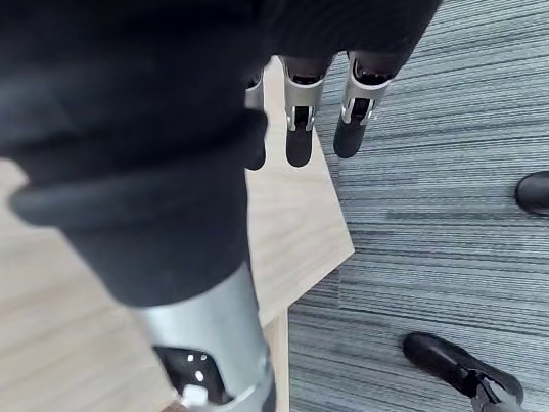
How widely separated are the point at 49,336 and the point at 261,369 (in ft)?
0.341

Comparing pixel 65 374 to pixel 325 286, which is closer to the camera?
pixel 65 374

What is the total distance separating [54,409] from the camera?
0.398 feet

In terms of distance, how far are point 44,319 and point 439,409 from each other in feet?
2.221

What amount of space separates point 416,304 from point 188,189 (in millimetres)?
613

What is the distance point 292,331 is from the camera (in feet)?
2.217

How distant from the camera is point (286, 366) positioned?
68.1 cm

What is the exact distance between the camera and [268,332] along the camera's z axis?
64.2 cm

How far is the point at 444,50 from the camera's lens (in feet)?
1.758

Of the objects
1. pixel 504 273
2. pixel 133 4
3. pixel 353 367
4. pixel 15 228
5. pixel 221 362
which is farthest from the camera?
pixel 353 367

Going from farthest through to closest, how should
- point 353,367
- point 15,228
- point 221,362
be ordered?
point 353,367 > point 15,228 > point 221,362

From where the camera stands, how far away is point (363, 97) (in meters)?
0.130

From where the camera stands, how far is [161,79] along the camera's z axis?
0.044 m

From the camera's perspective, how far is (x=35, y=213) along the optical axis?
0.151 ft

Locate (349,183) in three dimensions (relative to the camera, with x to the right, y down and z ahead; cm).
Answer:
(14.5, -4.3, 60.9)

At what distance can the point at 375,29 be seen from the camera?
0.228 feet

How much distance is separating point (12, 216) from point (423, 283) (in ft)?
1.950

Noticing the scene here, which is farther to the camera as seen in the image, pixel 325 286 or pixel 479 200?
pixel 325 286

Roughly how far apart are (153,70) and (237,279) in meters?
0.042

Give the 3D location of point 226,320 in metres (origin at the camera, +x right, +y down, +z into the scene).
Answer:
(-0.010, 0.025, 0.064)

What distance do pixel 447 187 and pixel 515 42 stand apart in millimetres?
232

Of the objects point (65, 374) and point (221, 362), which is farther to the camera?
point (65, 374)

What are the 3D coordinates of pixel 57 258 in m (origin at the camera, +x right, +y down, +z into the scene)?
(-0.094, 0.023, 0.129)
